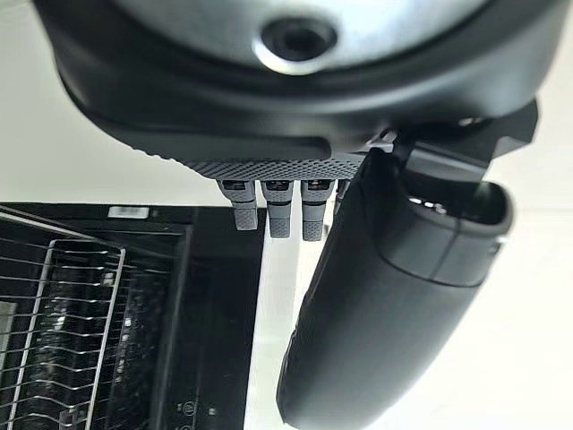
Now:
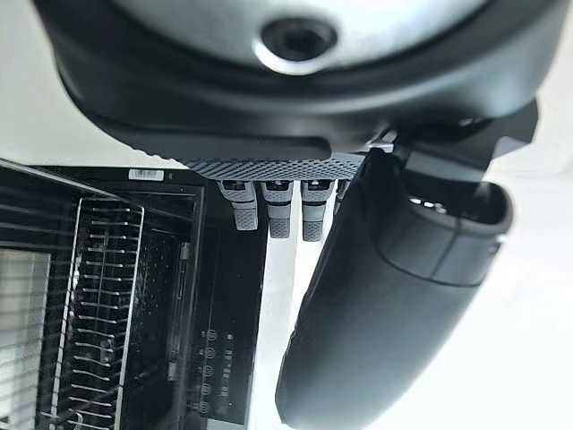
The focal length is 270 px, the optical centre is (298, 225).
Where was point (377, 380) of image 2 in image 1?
moved
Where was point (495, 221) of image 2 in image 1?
on the gripper
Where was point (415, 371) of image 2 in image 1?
on the gripper
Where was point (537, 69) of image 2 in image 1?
on the gripper
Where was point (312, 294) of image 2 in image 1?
on the gripper
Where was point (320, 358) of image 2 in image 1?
on the gripper
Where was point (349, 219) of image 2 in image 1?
on the gripper
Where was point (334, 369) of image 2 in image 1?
moved
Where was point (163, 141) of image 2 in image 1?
on the gripper
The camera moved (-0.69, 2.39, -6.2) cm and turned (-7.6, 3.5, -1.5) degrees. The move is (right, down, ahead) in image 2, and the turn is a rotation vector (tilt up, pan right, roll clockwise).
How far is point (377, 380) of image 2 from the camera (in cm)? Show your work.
Same point in image 1: it moved, so can't triangulate
Depth ≈ 7.2 cm
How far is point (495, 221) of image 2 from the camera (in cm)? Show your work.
Same point in image 1: it moves with the camera, so can't triangulate
Depth ≈ 5.3 cm
